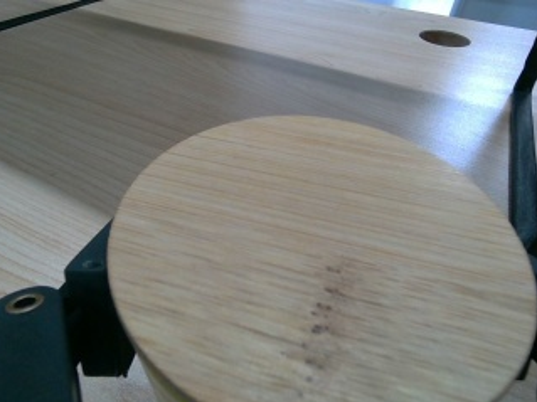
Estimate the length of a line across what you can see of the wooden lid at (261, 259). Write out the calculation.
Actual span ≈ 7.5 cm
Edges: (108, 259), (527, 259)
Apparent span = 527 - 108 = 419 px
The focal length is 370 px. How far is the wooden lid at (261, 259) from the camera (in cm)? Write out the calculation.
Distance = focal length · actual span / apparent span = 370 · 7.5 / 419 = 6.6 cm
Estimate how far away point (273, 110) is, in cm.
25.4
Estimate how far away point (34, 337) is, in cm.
6.2
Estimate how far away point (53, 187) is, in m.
0.189
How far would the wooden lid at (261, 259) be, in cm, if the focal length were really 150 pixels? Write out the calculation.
Distance = focal length · actual span / apparent span = 150 · 7.5 / 419 = 2.7 cm
